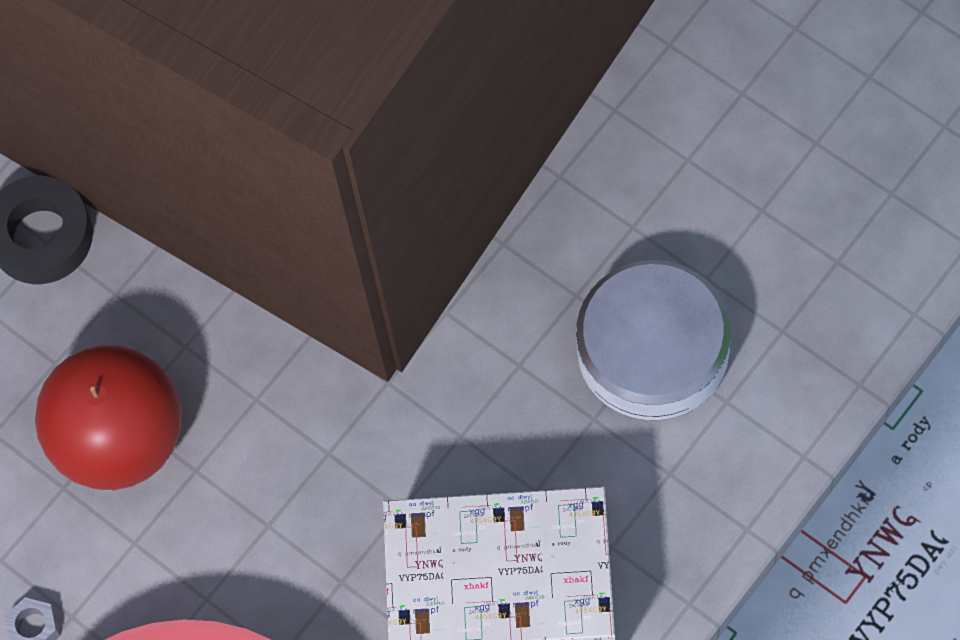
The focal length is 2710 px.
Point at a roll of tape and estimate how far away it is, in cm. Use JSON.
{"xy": [55, 253], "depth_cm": 154.2}
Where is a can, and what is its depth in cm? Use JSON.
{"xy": [653, 340], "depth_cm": 148.7}
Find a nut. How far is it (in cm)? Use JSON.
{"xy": [28, 610], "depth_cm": 147.8}
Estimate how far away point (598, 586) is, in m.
1.41
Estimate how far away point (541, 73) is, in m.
1.46
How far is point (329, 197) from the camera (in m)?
1.29
